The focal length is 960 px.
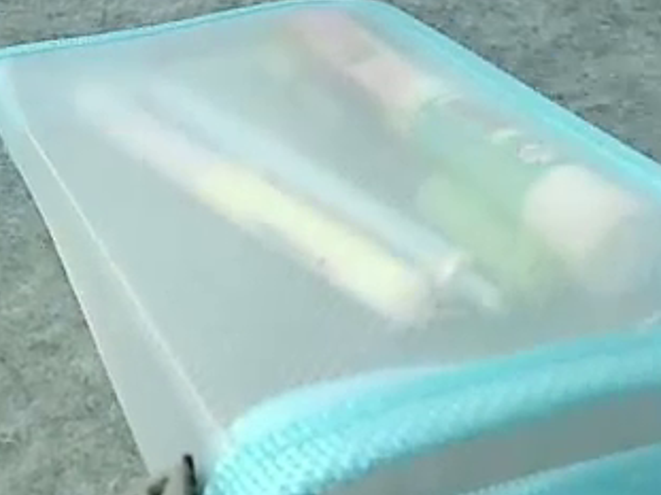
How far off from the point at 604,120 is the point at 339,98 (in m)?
0.072

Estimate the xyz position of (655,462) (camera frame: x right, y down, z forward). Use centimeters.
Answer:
(5.2, 3.4, 15.2)

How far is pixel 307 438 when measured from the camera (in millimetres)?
118

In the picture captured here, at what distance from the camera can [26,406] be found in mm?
213

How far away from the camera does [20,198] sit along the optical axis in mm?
251

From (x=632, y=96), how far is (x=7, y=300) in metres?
0.169

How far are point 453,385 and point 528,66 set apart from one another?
0.163m

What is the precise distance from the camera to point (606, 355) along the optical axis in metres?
0.136

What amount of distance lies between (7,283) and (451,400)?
14.7 cm

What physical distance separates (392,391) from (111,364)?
0.101 m

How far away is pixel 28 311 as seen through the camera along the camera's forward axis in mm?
229

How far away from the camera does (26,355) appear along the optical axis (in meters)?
0.221

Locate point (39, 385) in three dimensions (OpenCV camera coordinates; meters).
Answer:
(-0.067, 0.032, 0.217)

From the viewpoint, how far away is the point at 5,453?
0.678 feet

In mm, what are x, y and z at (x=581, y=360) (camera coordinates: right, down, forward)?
(35, 16, 134)

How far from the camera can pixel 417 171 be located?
21.3 centimetres

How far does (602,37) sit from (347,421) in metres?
0.189

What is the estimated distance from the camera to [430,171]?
0.213 meters
